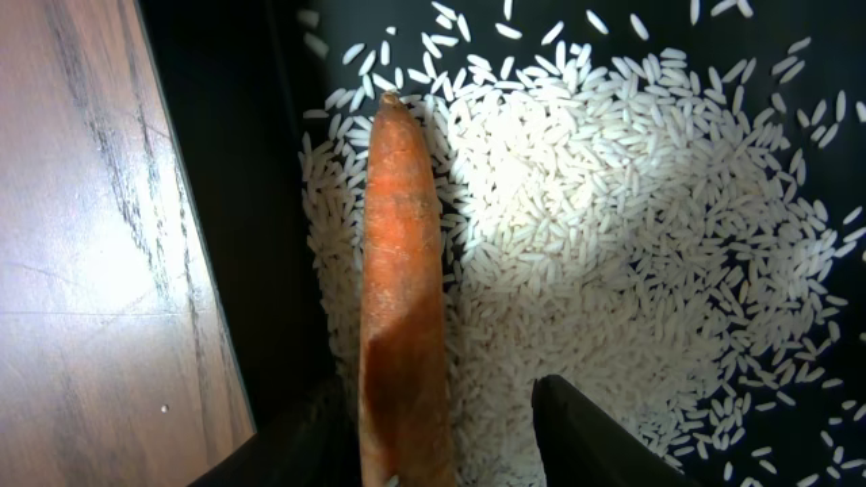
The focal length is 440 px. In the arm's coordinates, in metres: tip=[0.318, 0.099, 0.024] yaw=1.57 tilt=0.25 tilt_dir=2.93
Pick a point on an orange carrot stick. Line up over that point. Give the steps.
Orange carrot stick: at (403, 426)
Where the gripper would land: (429, 374)
Gap right in the image: about -0.006 m
Gap up in the image: about -0.012 m
Image right, in the arm's axes = (cos(yaw), sin(yaw)) = (cos(1.57), sin(1.57)) = (0.001, 1.000)
Image up, in the arm's axes = (-sin(yaw), cos(yaw)) = (-1.000, 0.001)
Move = gap right * image right + gap up * image up = -0.006 * (0.001, 1.000) + (-0.012) * (-1.000, 0.001) = (0.012, -0.006) m
Goal = tip + move = (0.318, 0.099) + (0.012, -0.006) = (0.330, 0.093) m
Length of the move = sqrt(0.012^2 + (-0.006)^2) = 0.013 m
Already lined up (within 0.02 m)? 0.013 < 0.02, so yes
